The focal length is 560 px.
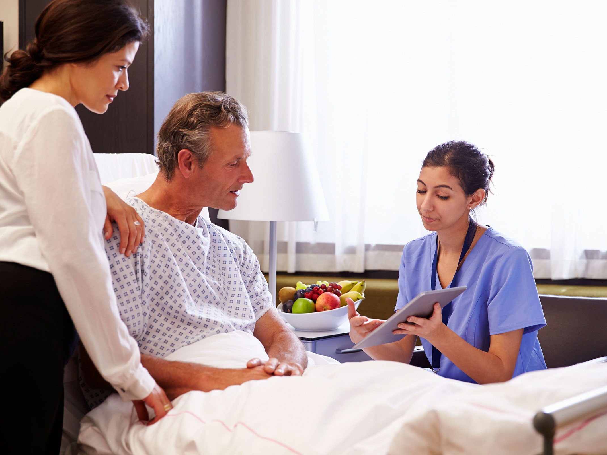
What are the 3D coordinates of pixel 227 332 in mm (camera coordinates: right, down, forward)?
(-214, 295, 1572)

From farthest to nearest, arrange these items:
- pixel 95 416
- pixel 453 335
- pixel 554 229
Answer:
pixel 554 229, pixel 453 335, pixel 95 416

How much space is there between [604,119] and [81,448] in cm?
266

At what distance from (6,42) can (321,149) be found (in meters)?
1.81

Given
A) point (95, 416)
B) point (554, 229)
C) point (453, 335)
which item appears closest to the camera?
point (95, 416)

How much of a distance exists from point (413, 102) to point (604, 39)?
3.11 ft

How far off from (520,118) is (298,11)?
1.35 m

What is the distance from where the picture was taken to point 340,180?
3.15 metres

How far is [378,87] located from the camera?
10.2 ft

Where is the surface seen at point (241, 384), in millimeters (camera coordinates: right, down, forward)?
(-145, 364, 1301)

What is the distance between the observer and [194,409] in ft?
3.95

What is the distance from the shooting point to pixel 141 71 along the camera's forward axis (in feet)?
8.92

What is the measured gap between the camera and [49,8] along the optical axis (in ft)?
3.81

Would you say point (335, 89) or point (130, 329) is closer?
point (130, 329)

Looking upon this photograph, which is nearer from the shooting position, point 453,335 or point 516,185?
point 453,335

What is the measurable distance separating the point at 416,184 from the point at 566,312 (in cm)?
109

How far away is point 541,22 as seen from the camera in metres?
2.83

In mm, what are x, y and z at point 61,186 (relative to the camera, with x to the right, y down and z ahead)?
(-438, -74, 1009)

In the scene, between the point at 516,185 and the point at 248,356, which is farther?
the point at 516,185

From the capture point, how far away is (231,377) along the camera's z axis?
1.37 meters

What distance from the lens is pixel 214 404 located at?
121 centimetres

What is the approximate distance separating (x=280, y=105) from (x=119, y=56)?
6.95 feet

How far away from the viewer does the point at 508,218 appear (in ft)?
9.48
